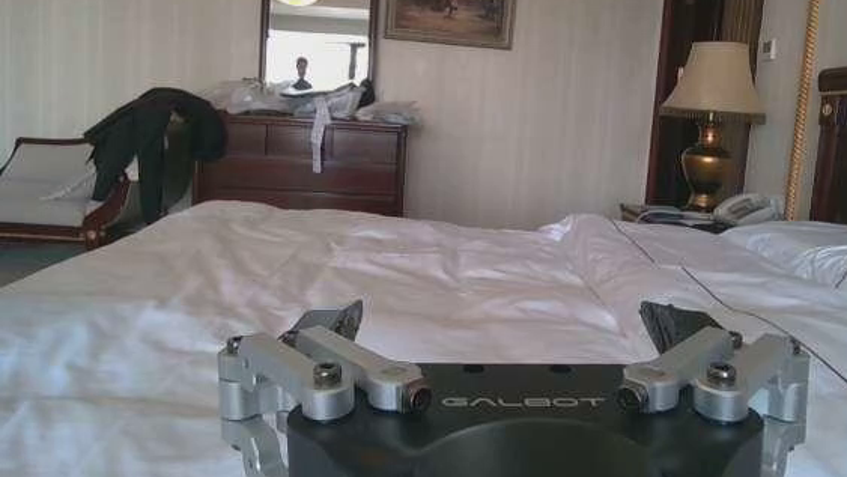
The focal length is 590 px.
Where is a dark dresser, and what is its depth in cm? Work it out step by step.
Pixel: (265, 164)
Opposite edges: (221, 158), (403, 170)
Span in pixels = sqrt((403 - 221)**2 + (170 - 158)**2) = 182 px
Real span ~ 100.6 cm
Depth = focal length * real span / span in pixels = 590 * 100.6 / 182 = 326.1 cm
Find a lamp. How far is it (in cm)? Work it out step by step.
Pixel: (713, 91)
Opposite edges: (696, 44), (726, 173)
Span in pixels = sqrt((726 - 696)**2 + (173 - 44)**2) = 132 px
Real span ~ 57.0 cm
Depth = focal length * real span / span in pixels = 590 * 57.0 / 132 = 254.8 cm
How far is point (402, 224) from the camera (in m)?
1.750
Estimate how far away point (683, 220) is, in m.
2.299
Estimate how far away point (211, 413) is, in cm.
63.2
